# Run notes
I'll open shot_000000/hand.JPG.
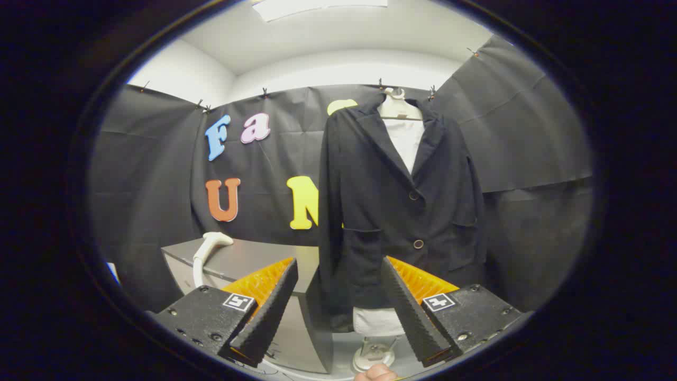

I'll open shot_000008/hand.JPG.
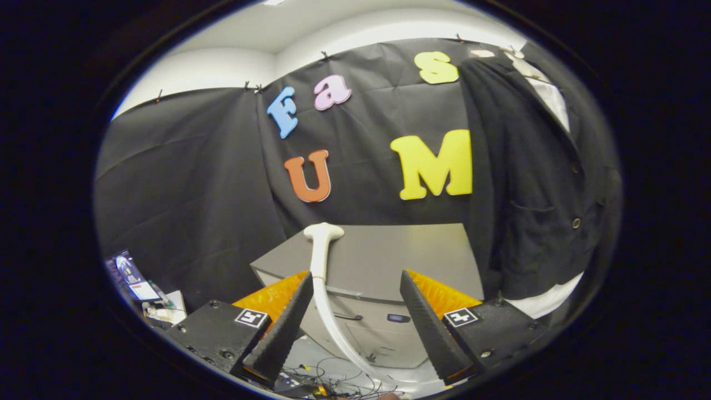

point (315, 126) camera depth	0.807 m
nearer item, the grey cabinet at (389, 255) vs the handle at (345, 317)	the handle
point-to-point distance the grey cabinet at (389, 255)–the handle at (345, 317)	0.195 m
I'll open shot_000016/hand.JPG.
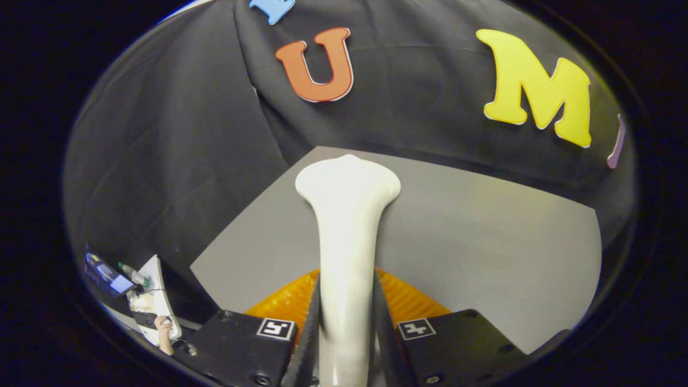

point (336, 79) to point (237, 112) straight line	0.384 m
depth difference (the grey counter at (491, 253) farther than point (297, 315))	0.063 m
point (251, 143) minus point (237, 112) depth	0.111 m
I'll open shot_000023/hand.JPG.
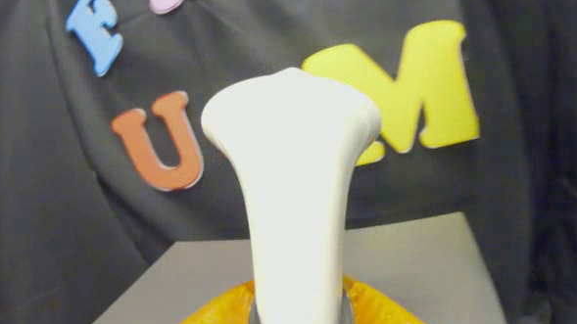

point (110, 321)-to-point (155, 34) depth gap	0.345 m
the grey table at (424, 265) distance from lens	0.353 m
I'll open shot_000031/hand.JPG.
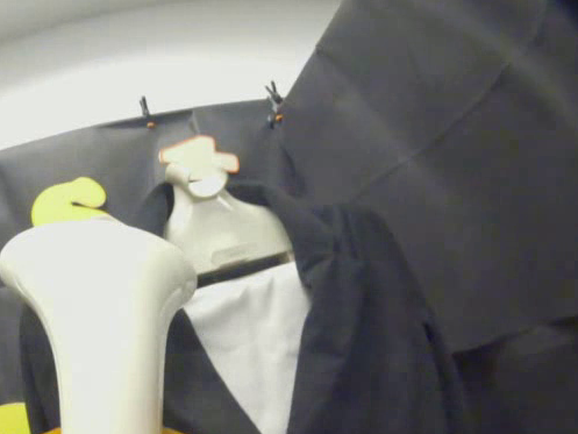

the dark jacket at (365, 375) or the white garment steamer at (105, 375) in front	the white garment steamer
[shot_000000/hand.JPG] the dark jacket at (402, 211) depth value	0.363 m
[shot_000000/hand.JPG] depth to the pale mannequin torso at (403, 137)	0.414 m
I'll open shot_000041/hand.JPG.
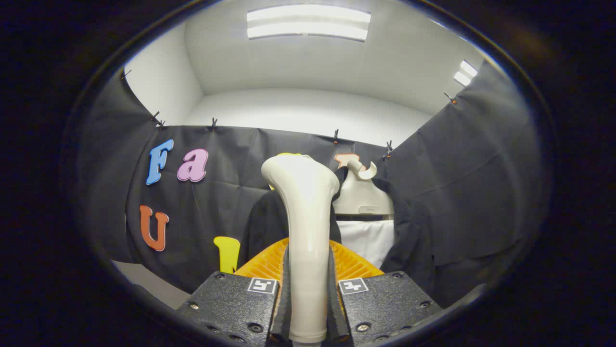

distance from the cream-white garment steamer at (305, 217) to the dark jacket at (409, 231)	0.221 m
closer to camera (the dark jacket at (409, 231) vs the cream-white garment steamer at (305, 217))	the cream-white garment steamer
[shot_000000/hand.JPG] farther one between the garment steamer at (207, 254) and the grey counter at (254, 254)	the grey counter
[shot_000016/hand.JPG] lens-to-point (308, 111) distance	0.586 m
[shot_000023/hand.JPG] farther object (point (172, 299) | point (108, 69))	point (108, 69)
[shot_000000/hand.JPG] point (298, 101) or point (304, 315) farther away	point (298, 101)
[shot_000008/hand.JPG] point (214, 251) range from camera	0.643 m
